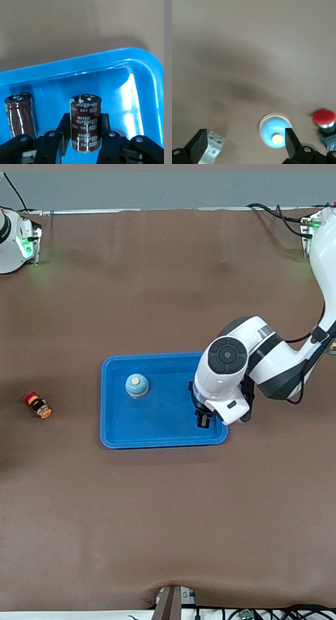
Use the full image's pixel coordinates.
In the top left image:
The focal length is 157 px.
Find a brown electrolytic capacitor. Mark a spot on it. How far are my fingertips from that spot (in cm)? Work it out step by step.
Where the fingertips would meet: at (85, 128), depth ≈ 16.4 cm
Brown electrolytic capacitor: at (85, 123), depth ≈ 13.6 cm
Forward = object depth - fingertip depth = 13.6 - 16.4 = -2.8 cm
Right of the fingertips ≈ 0.2 cm
Down from the fingertips ≈ -1.4 cm
Total distance = sqrt(forward^2 + right^2 + down^2) = sqrt((-2.8)^2 + 0.2^2 + (-1.4)^2) = 3.1 cm
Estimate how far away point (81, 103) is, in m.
0.137
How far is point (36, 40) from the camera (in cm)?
18.2
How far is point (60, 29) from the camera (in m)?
0.178
